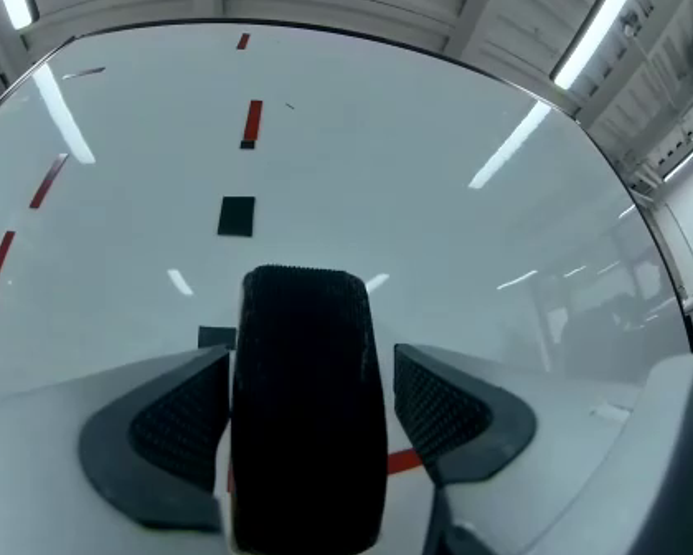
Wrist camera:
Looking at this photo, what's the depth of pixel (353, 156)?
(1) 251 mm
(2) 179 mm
2
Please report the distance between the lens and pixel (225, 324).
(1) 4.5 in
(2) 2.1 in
1
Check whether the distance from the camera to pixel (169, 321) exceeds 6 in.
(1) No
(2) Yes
1
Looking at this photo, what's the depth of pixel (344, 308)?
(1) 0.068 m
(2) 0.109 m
2
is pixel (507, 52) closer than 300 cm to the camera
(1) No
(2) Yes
2
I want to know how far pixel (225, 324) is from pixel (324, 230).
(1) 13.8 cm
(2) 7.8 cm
2
